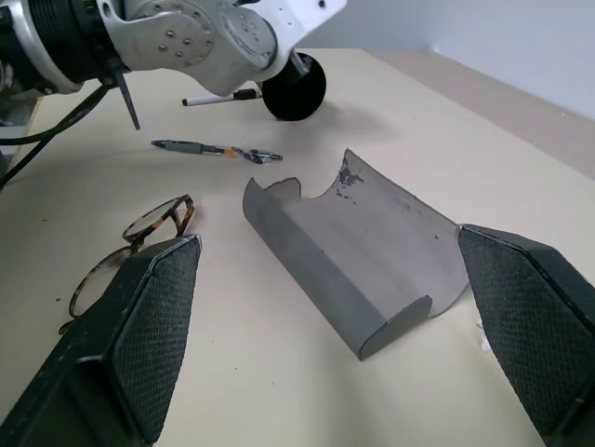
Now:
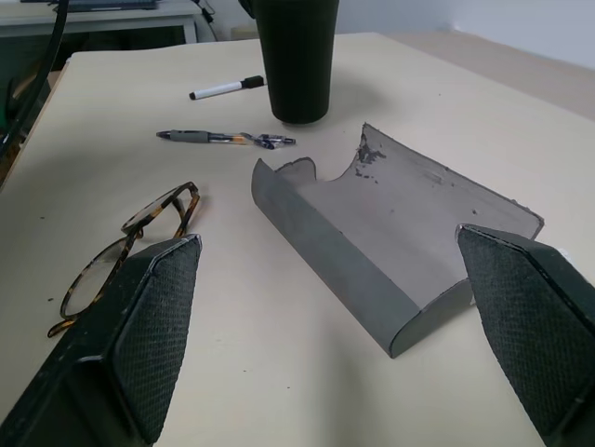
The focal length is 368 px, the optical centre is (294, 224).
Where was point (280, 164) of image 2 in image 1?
[269, 183]
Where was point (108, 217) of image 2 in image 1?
[108, 223]
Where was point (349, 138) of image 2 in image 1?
[332, 158]
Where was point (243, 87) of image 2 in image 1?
[235, 98]
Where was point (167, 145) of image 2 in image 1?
[163, 155]
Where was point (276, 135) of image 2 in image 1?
[265, 151]
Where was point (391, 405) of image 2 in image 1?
[358, 400]
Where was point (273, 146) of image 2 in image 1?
[262, 161]
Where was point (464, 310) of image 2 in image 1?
[421, 323]
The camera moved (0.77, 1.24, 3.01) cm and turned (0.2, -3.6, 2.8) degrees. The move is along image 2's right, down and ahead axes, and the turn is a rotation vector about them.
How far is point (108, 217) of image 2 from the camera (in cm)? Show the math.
Same point in image 1: (108, 223)
Lens distortion: small
Corrected for the turn = (108, 223) rotated by (-0.2, 3.6, -2.8) degrees = (136, 233)
Disparity in x = 136 - 108 = 28 px
Pixels from centre = 136 - 294 = -158 px
Depth = (focal length · move right - pixels from centre · move ahead) / disparity = (368 · 0.77 - (-158) · 3.01) / 28 = (283.36 - (-475.58)) / 28 = 758.94 / 28 = 27.1 cm
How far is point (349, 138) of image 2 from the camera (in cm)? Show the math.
Same point in image 1: (332, 158)
Lens distortion: small
Corrected for the turn = (332, 158) rotated by (-0.2, 3.6, -2.8) degrees = (352, 156)
Disparity in y = 156 - 138 = 18 px
Pixels from centre = 156 - 224 = -68 px
Depth = (focal length · move down - pixels from centre · move ahead) / disparity = (368 · 1.24 - (-68) · 3.01) / 18 = (456.32 - (-204.68)) / 18 = 661 / 18 = 36.7 cm
